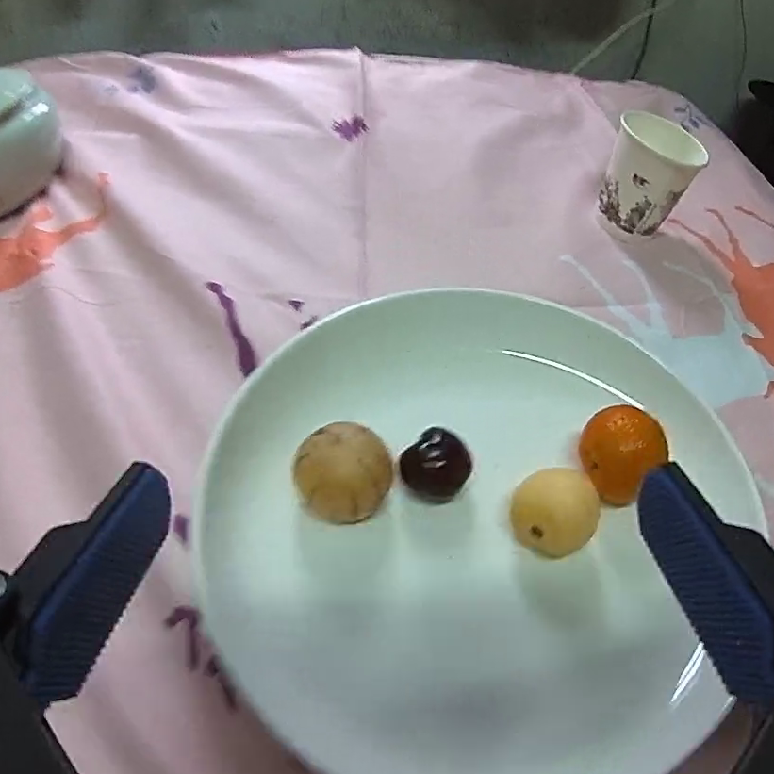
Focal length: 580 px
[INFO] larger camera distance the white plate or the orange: The orange.
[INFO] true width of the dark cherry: 3.1 centimeters.
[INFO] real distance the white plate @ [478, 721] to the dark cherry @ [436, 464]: 11.2 centimeters.
